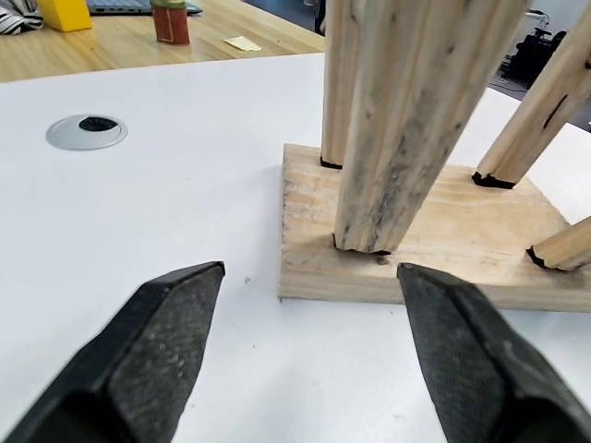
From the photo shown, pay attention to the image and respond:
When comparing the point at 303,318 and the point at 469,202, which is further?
the point at 469,202

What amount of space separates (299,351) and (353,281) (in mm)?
46

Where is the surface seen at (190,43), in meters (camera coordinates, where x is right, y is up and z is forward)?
(-0.195, 0.343, 0.481)

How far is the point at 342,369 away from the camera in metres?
0.142

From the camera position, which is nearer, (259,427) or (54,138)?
(259,427)

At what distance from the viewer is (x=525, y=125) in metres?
0.207

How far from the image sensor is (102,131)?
242 millimetres

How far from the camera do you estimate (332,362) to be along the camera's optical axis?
14.3 centimetres

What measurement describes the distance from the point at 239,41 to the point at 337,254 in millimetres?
552

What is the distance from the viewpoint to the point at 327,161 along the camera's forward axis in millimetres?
220

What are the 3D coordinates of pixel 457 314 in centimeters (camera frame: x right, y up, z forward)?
(3.5, -1.6, 6.4)

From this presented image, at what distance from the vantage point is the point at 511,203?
9.05 inches

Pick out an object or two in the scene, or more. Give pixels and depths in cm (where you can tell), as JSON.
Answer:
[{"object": "wooden desk", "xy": [138, 32], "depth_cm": 47.5}, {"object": "leg", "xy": [406, 119]}]

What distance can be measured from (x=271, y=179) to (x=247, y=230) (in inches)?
2.52

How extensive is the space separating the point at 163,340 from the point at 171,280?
0.016 meters

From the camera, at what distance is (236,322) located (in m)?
0.147

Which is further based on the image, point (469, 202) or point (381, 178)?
point (469, 202)

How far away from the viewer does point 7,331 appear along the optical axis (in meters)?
0.127
